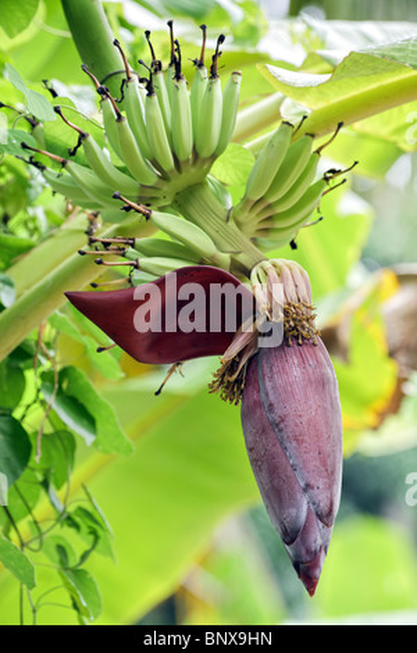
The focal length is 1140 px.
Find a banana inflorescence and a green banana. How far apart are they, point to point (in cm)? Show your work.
Banana inflorescence: at (182, 163), depth ≈ 100.8 cm
Green banana: at (210, 110), depth ≈ 99.2 cm
Gap across the image ≈ 5.0 cm
Depth gap = 100.8 - 99.2 = 1.6 cm
Straight-line distance = √(gap across the image² + depth gap²) = √(5.0² + 1.6²) = 5.2 cm
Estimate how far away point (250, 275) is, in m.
0.974
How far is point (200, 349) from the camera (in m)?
0.982
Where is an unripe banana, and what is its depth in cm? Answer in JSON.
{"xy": [134, 104], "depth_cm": 100.2}
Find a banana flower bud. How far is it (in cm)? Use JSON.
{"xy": [253, 379], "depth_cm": 94.4}
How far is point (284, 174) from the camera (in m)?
1.035
